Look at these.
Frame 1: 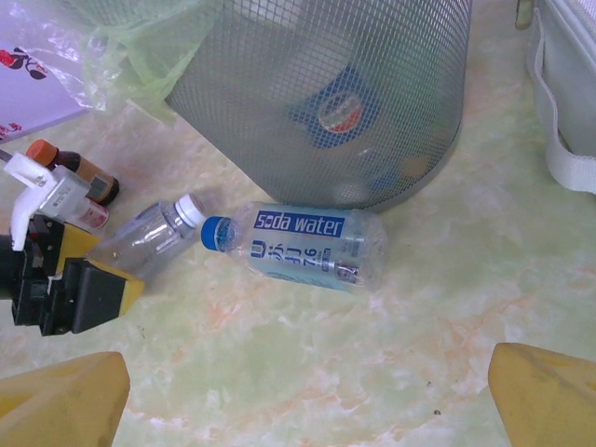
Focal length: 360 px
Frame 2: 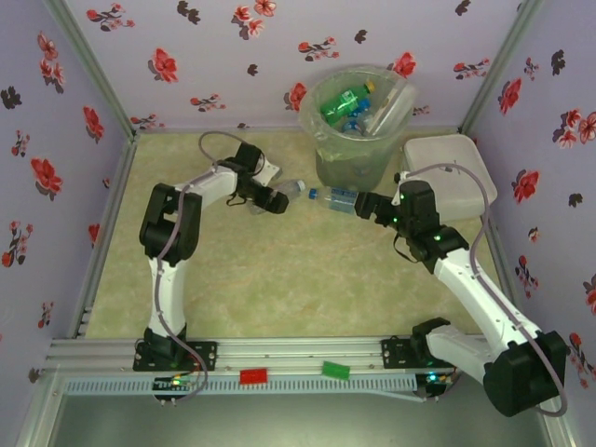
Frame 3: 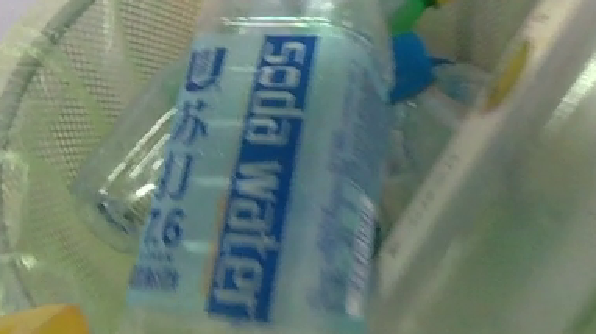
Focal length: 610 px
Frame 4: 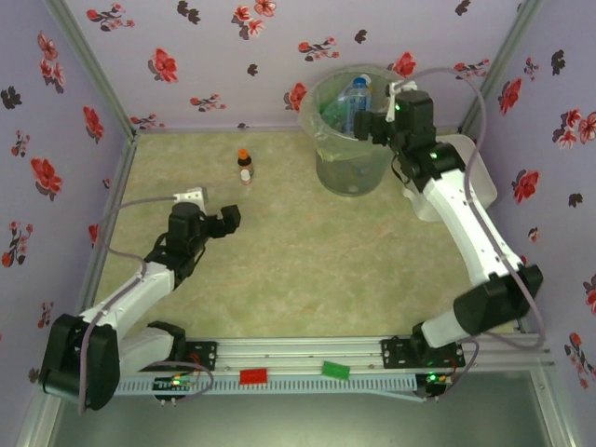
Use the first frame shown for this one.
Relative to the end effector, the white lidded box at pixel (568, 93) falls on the right.
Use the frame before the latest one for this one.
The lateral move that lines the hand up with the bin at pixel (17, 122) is fourteen centimetres to the left.
